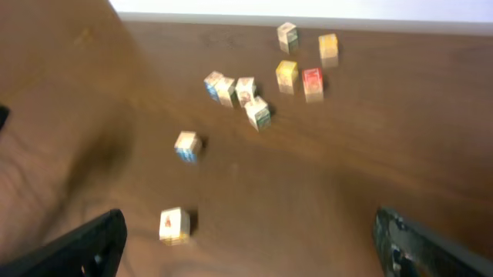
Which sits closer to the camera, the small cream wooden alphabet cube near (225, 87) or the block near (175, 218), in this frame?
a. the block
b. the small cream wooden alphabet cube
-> a
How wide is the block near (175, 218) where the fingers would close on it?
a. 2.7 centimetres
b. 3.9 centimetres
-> b
